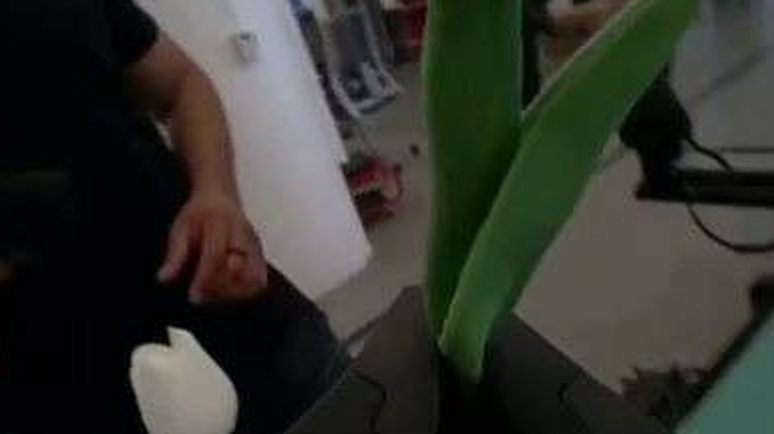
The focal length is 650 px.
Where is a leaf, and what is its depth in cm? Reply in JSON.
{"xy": [569, 161], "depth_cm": 7.9}
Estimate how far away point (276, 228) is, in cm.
277.3
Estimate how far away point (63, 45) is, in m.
0.604
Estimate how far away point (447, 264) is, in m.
0.084
